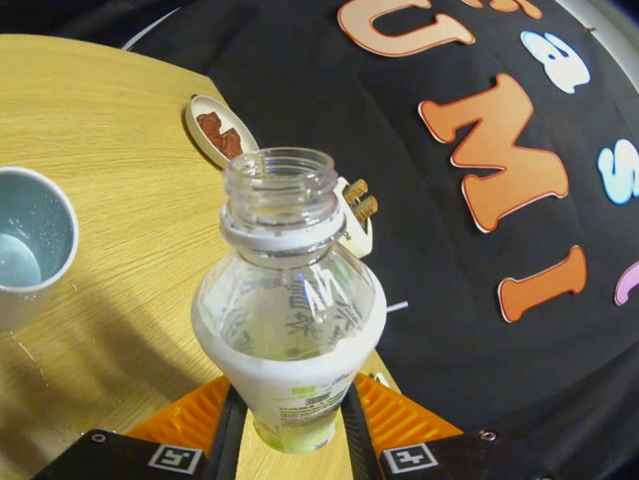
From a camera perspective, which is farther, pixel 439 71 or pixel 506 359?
pixel 506 359

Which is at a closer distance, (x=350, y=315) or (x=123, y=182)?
(x=350, y=315)

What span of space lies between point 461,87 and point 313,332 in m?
0.732

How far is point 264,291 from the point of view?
0.257 ft

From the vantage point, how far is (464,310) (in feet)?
2.255

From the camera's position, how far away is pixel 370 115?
2.065 ft

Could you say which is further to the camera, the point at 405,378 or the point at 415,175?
the point at 405,378

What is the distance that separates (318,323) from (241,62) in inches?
33.06

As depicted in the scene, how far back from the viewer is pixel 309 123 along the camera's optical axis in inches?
26.25

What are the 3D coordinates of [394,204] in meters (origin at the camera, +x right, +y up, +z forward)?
(0.171, 0.091, 0.668)

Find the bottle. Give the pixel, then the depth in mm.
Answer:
(287, 313), 78 mm

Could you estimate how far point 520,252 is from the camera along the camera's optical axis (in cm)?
62.4

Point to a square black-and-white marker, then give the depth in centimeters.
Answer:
[174,459], 5.7 centimeters

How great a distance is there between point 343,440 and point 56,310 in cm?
47.6

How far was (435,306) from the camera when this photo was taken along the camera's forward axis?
0.702 m

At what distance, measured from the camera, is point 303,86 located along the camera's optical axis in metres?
0.646

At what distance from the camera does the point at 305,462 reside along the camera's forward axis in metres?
0.306

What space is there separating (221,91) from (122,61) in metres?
0.359

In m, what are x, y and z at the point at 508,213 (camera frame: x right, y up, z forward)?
(0.442, 0.076, 0.608)
